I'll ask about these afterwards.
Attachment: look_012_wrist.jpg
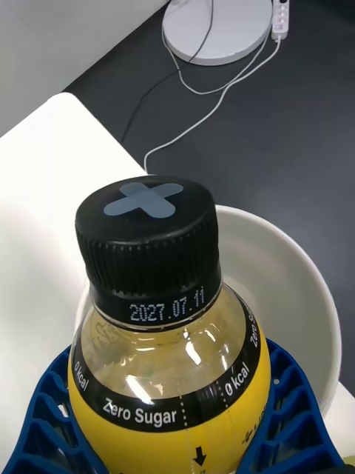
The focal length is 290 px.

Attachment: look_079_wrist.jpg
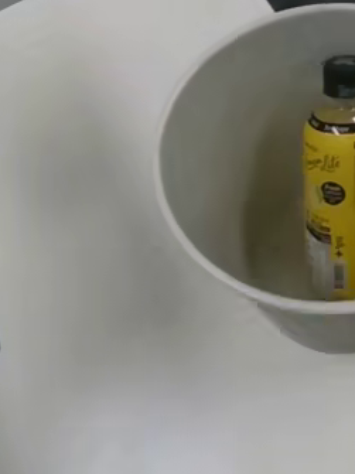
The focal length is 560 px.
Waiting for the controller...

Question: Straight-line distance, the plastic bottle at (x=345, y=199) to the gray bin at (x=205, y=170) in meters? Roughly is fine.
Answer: 0.1 m.

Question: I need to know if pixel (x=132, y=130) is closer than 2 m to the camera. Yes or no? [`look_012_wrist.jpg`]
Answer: Yes.

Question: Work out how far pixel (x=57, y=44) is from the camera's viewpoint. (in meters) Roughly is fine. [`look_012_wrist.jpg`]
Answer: 1.4 m.

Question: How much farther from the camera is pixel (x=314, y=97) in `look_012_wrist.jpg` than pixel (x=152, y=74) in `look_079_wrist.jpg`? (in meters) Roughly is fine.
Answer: 0.7 m.

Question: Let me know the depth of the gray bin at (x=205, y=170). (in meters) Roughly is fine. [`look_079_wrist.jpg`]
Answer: 0.4 m.

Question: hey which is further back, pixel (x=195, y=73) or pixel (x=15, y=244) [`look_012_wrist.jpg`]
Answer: Pixel (x=195, y=73).

